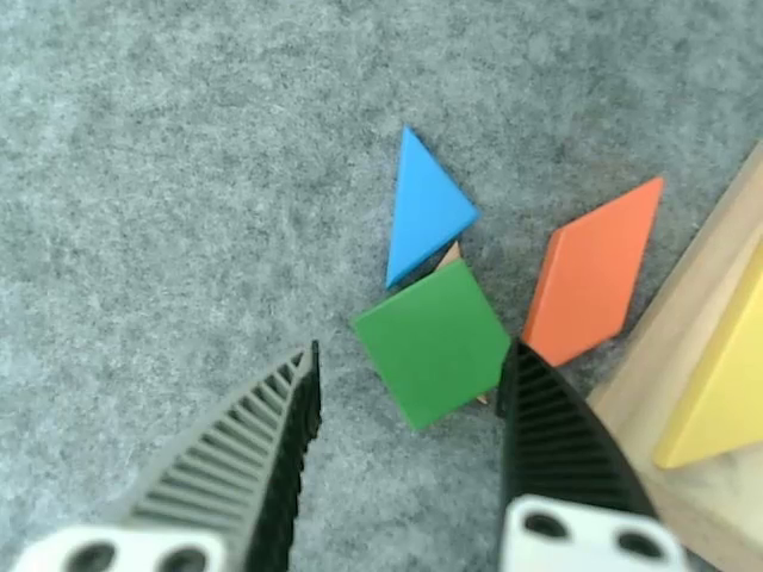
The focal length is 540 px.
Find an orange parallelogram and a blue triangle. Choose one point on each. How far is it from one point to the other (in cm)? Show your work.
Orange parallelogram: pixel (590, 273), depth ≈ 14.3 cm
Blue triangle: pixel (422, 207), depth ≈ 14.0 cm
Gap in the image plane ≈ 4.8 cm
Depth gap = 14.3 − 14.0 = 0.3 cm
Straight-line distance = √(gap in the image plane² + depth gap²) = √(4.8² + 0.3²) = 4.8 cm
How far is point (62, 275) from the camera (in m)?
0.145
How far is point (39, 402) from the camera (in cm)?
14.4
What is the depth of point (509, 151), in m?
0.151
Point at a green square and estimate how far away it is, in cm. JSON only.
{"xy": [434, 339], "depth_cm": 13.4}
